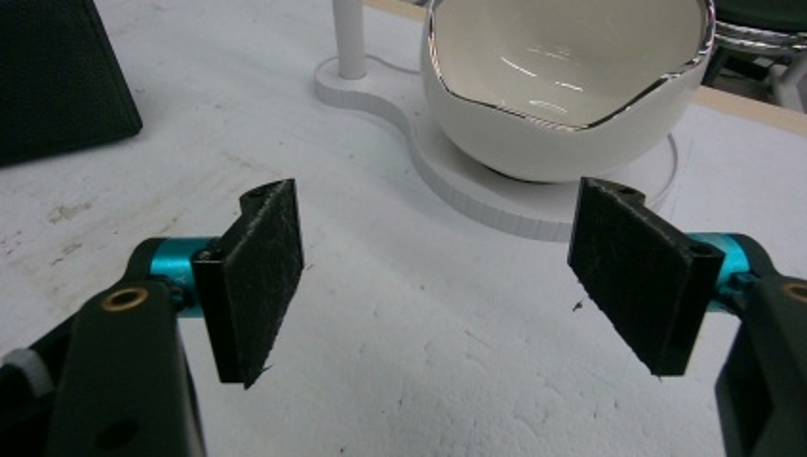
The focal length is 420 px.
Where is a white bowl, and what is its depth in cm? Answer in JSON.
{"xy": [562, 86], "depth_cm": 25.5}
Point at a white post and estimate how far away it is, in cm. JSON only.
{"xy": [347, 33], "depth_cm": 28.3}
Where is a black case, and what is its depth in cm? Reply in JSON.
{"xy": [56, 82], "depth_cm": 24.1}
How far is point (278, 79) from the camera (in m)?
0.33
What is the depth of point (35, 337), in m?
0.18
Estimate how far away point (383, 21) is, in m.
0.40
